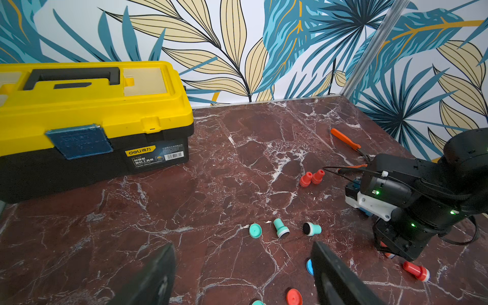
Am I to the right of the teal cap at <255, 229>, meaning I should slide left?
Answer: no
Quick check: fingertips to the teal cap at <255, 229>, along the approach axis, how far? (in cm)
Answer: approximately 19.2 centimetres
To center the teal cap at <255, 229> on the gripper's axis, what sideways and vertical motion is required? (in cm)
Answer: right by 2.4 centimetres, then down by 21.3 centimetres
